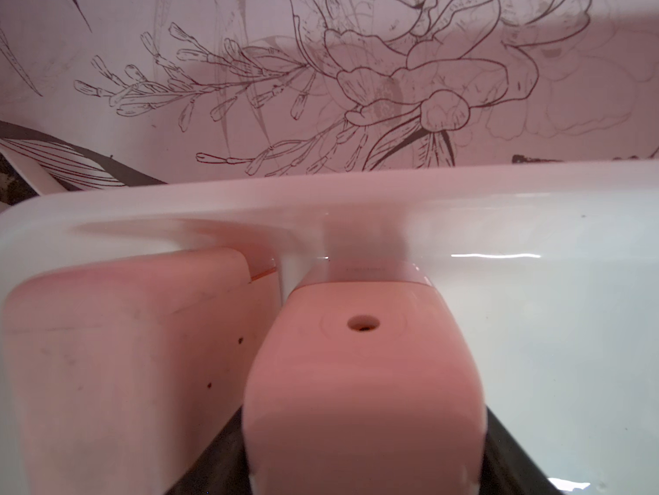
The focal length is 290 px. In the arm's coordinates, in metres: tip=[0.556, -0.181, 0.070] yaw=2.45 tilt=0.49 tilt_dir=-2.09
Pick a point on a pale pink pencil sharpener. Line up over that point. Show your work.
Pale pink pencil sharpener: at (366, 413)
Spot straight below the gripper: (366, 400)
Error right in the image ≈ 0.004 m
Error up in the image ≈ 0.016 m, ignoring height (the point only appears below the landing spot because of the viewpoint)
Image right, in the arm's axes = (cos(yaw), sin(yaw)) = (cos(2.45), sin(2.45)) = (-0.770, 0.638)
Image up, in the arm's axes = (-sin(yaw), cos(yaw)) = (-0.638, -0.770)
Move = error right × image right + error up × image up = 0.004 × (-0.770, 0.638) + 0.016 × (-0.638, -0.770) = (-0.013, -0.010) m
New position = tip + move = (0.556, -0.181) + (-0.013, -0.010) = (0.543, -0.191) m
Length of the move = √((-0.013)² + (-0.010)²) = 0.016 m
Lined up already (within 0.02 m)? 0.016 < 0.02, so yes
